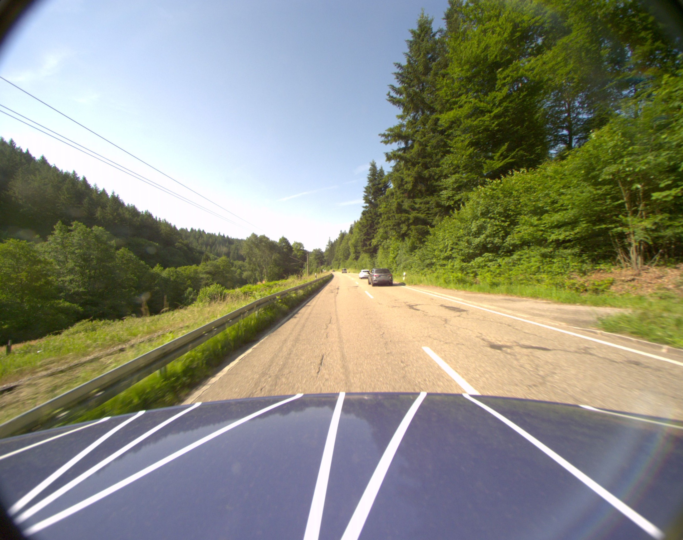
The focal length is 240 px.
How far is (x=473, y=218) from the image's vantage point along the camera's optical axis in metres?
17.0

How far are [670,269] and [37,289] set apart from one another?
54621 mm

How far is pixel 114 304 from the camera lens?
57.9 m

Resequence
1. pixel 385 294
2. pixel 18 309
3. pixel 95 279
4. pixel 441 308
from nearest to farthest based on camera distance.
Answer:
1. pixel 441 308
2. pixel 385 294
3. pixel 18 309
4. pixel 95 279

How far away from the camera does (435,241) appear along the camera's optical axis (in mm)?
22213

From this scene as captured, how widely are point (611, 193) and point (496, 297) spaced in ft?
19.8

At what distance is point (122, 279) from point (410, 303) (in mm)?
89853

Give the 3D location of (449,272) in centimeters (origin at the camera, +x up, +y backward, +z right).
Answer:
(0, -1911, 853)

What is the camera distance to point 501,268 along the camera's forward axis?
48.4 feet

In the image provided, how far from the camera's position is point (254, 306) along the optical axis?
844 cm

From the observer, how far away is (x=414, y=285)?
20448 millimetres

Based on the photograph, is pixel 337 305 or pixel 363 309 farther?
pixel 337 305

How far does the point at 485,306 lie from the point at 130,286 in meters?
86.5

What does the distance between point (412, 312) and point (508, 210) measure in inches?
445

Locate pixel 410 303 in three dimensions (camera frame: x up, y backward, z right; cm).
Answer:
(-143, -1103, 311)

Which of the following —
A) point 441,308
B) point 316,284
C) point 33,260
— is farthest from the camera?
point 33,260

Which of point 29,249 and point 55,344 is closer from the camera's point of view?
point 55,344

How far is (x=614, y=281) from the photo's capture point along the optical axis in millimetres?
9689

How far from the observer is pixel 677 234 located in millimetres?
8496

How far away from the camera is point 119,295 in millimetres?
61305

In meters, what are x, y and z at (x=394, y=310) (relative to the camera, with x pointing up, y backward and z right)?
(-1.50, -9.53, 2.06)

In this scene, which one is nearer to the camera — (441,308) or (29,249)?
(441,308)

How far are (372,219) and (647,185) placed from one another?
53.5 metres
